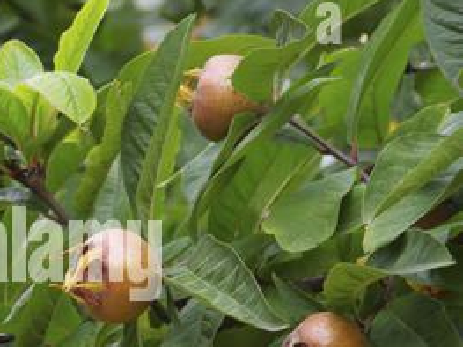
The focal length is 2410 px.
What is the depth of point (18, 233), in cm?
90.9
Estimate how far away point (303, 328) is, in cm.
83.6
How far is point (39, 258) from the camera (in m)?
0.889
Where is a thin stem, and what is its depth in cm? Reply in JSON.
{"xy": [326, 147], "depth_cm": 90.0}
